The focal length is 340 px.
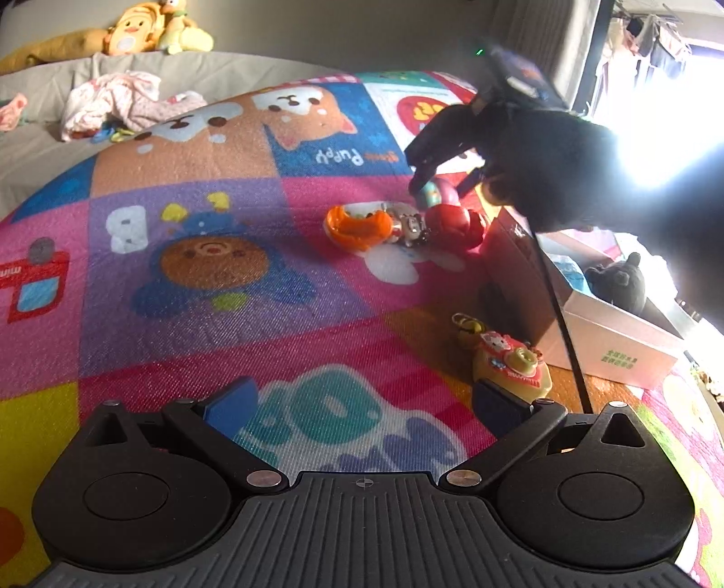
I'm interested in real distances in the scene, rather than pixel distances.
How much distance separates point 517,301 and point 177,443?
0.918 ft

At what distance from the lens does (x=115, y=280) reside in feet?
0.620

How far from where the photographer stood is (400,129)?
0.456m

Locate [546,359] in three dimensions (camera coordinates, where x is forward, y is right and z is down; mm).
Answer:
(240, 147, 49)

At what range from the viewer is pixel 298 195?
334 millimetres

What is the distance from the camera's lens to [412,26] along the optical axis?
0.986 metres

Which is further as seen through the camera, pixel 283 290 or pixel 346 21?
pixel 346 21

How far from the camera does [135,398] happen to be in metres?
0.126

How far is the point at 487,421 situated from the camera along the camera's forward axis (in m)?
0.119

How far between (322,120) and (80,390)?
0.397 m

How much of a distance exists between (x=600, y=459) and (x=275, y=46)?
1391 mm

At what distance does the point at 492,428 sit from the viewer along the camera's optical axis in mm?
115

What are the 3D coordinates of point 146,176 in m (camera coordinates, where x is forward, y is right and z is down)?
(0.254, -0.203, -0.114)

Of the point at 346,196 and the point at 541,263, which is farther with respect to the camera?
the point at 346,196

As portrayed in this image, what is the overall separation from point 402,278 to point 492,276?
0.119 meters

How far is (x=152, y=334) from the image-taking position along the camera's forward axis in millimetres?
161

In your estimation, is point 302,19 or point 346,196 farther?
point 302,19

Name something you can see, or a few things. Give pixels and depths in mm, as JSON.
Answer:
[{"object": "orange toy", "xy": [356, 223], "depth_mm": 309}, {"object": "open white cardboard box", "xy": [623, 335], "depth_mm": 222}, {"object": "yellow toy phone", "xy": [511, 367], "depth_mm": 197}, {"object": "red toy", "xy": [455, 223], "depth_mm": 357}, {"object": "dark plush toy", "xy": [618, 283], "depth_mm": 277}]
